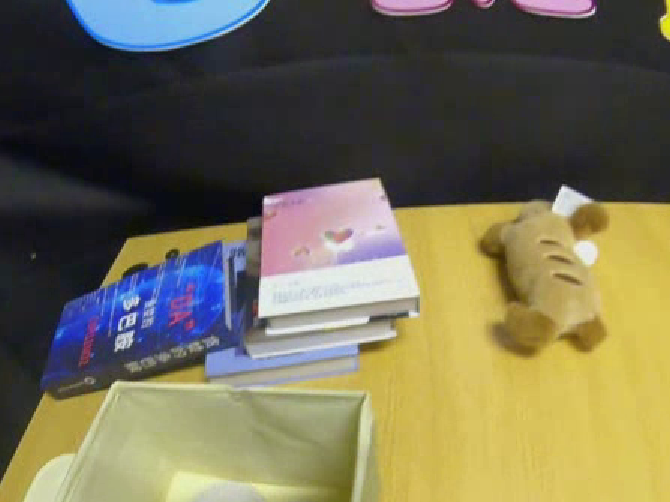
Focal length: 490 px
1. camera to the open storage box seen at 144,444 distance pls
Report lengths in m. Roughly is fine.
0.36 metres
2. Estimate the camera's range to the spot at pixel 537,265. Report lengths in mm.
529 millimetres
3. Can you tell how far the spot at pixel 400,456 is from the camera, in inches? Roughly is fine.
17 inches
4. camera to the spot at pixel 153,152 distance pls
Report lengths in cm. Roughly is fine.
74 centimetres
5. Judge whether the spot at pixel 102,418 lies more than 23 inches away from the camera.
No
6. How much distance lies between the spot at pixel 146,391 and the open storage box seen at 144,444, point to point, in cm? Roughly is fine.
7 centimetres
